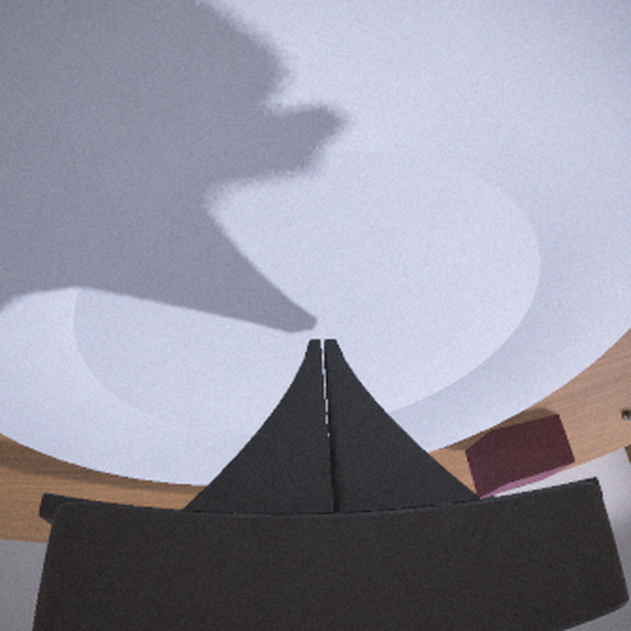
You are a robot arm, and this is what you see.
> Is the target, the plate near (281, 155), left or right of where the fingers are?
left
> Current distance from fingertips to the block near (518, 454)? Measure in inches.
8.1
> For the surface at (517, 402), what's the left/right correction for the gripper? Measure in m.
0.094 to the right
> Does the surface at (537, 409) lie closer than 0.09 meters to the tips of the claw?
no
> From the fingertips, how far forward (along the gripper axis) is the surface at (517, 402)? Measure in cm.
1.6
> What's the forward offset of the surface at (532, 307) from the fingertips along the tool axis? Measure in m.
0.012
